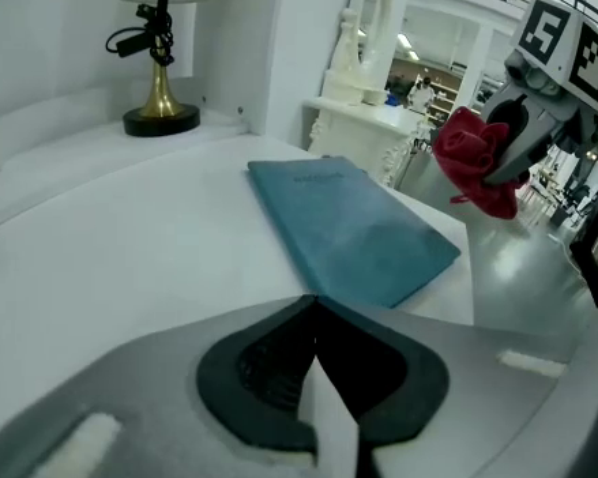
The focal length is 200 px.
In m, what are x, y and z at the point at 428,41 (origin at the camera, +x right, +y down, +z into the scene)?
(2.702, -3.952, 2.549)

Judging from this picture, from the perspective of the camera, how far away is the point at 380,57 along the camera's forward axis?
3.348 ft

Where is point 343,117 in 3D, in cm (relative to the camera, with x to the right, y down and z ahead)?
(18.4, -49.2, 73.1)

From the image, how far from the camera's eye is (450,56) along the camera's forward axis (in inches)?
99.97

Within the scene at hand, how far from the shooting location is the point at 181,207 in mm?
176

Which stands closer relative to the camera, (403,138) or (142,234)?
(142,234)

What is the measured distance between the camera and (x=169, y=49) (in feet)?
0.655

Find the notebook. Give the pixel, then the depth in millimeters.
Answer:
[349, 229], 177 millimeters

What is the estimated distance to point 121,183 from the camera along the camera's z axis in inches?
7.22

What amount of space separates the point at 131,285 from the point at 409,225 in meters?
0.239

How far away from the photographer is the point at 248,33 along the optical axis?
9.06 inches

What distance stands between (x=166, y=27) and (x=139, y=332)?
376 millimetres

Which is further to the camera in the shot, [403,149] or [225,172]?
[403,149]

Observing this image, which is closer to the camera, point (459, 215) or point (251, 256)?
point (251, 256)

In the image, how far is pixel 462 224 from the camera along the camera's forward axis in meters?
0.234

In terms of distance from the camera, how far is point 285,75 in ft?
1.938

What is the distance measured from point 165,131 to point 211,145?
73mm

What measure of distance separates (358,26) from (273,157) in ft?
3.198
